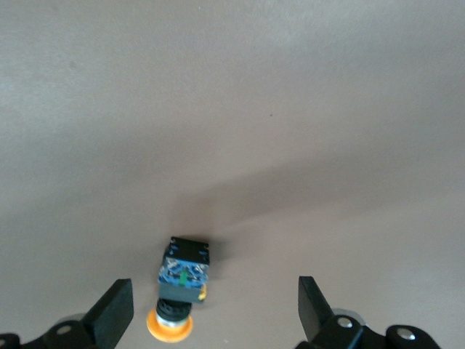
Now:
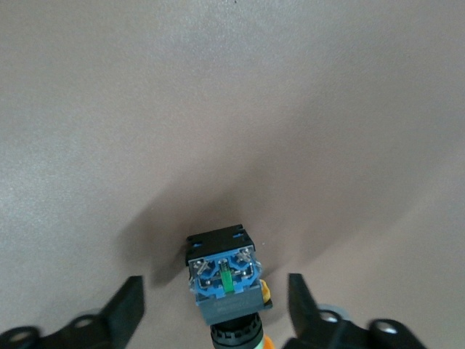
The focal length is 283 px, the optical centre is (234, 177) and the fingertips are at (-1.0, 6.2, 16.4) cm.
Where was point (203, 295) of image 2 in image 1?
[165, 279]
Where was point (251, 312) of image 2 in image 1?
[188, 301]
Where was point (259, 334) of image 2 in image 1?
[187, 315]
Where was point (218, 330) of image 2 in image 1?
[163, 302]
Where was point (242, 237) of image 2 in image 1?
[204, 256]
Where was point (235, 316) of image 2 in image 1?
[178, 300]
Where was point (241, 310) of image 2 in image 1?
[183, 298]
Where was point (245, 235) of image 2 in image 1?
[207, 255]
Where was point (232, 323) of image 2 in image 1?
[174, 302]
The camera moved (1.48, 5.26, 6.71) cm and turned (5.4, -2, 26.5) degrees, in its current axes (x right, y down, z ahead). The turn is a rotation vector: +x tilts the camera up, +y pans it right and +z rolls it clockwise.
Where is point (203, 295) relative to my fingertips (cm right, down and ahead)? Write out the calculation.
Match in image 1: (165, 279)
Lens distortion: small
Corrected for the turn = (165, 279) rotated by (-5.4, 2, -26.5) degrees = (233, 328)
Disparity in y = 328 - 295 = 33 px
Pixels from centre = 328 - 177 = 151 px
Depth = (focal length * move down - pixels from centre * move ahead) / disparity = (283 * 5.26 - 151 * 6.71) / 33 = (1488.58 - 1013.21) / 33 = 475.37 / 33 = 14.4 cm
Right of the camera = (x - centre x) * depth / focal length = (203 - 234) * 14.4 / 283 = -1.6 cm
Down from the camera = (y - centre y) * depth / focal length = (295 - 177) * 14.4 / 283 = 6.0 cm
From the fingertips = (right, down, depth) - fingertips = (-1.6, 6.0, 14.4) - (-1.0, 6.2, 16.4) = (-0.6, -0.2, -2.0) cm
Is that point where the fingertips would close? yes
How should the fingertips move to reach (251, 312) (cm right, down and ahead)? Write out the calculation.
Match in image 1: (188, 301)
Lens distortion: small
Corrected for the turn = (188, 301) rotated by (-5.4, 2, -26.5) degrees = (265, 339)
Disparity in y = 339 - 312 = 27 px
Pixels from centre = 339 - 177 = 162 px
Depth = (focal length * move down - pixels from centre * move ahead) / disparity = (283 * 5.26 - 162 * 6.71) / 27 = (1488.58 - 1087.02) / 27 = 401.56 / 27 = 14.9 cm
Right of the camera = (x - centre x) * depth / focal length = (251 - 234) * 14.9 / 283 = 0.9 cm
Down from the camera = (y - centre y) * depth / focal length = (312 - 177) * 14.9 / 283 = 7.1 cm
From the fingertips = (right, down, depth) - fingertips = (0.9, 7.1, 14.9) - (-1.0, 6.2, 16.4) = (1.9, 0.9, -1.5) cm
Is that point where the fingertips would close? yes
